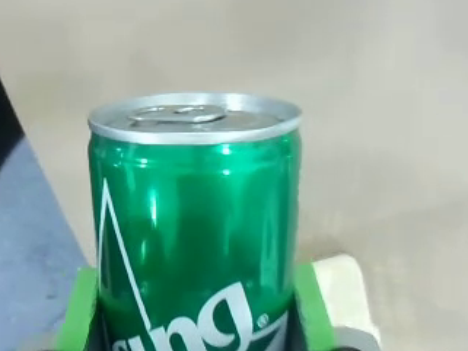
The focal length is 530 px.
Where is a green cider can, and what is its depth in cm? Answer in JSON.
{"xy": [193, 169], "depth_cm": 10.5}
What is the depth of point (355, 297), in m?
0.431
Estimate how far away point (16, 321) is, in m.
1.709
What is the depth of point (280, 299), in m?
0.119
